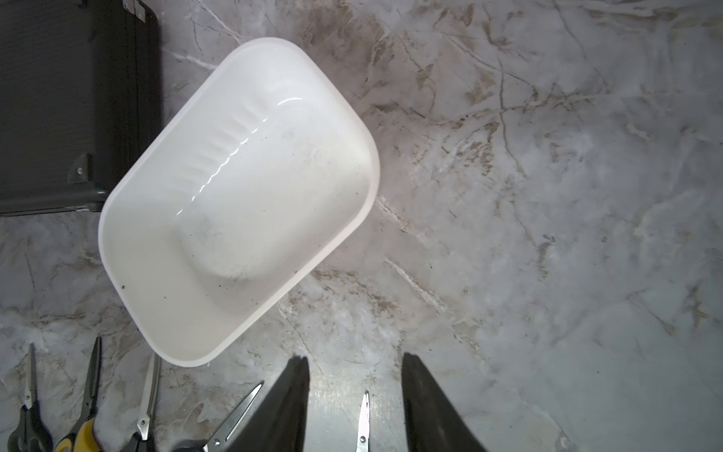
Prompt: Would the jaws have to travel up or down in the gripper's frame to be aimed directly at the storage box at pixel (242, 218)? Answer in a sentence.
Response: For pointing at the storage box at pixel (242, 218), the required vertical shift in gripper coordinates is down.

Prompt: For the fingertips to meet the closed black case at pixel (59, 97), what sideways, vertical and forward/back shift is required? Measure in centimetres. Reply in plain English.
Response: To get to the closed black case: 28.8 cm to the left, 8.1 cm up and 20.4 cm forward.

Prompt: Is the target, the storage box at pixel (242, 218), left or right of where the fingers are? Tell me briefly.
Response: Hmm, left.

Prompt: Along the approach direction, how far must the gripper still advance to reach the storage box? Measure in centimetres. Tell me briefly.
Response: 18.1 cm more.

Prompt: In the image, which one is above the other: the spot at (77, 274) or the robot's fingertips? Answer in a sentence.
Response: In the image, the spot at (77, 274) is above the robot's fingertips.

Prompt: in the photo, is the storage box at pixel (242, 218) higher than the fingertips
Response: Yes.

